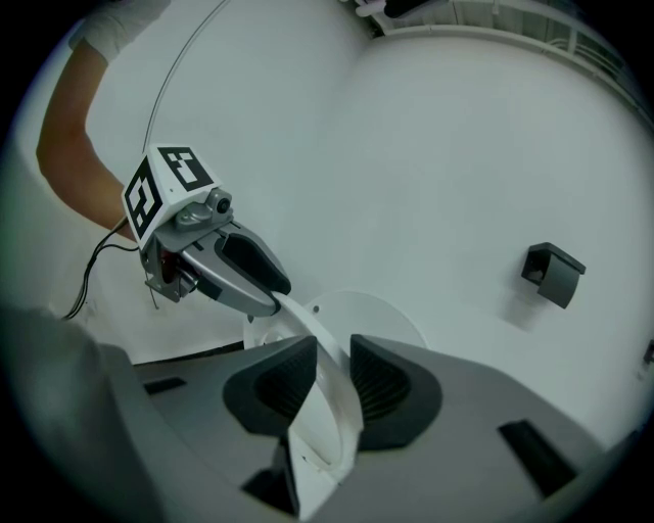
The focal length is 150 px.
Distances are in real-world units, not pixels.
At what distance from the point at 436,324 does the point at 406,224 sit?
0.355m

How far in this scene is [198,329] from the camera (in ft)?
2.018

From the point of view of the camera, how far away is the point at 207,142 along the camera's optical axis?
1.279ft

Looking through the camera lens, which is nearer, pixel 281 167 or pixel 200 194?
pixel 200 194

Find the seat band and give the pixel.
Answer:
(307, 317)

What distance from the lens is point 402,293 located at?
0.500 metres

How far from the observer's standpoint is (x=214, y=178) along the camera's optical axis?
145 mm

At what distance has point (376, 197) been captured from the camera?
56.5 cm

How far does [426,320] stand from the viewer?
0.448 metres

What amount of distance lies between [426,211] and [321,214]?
0.450 m

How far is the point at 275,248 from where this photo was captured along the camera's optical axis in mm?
864

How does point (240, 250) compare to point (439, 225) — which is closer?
point (240, 250)

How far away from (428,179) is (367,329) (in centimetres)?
53.1

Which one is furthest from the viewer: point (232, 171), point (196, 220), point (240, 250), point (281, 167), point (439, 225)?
point (281, 167)

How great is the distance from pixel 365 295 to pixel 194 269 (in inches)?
10.23

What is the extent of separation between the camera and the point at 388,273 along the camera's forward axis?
1.738ft

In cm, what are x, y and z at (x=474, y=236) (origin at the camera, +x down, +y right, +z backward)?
(-7.5, 44.3, -37.4)

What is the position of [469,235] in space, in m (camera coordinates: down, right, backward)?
(-0.078, 0.430, -0.384)
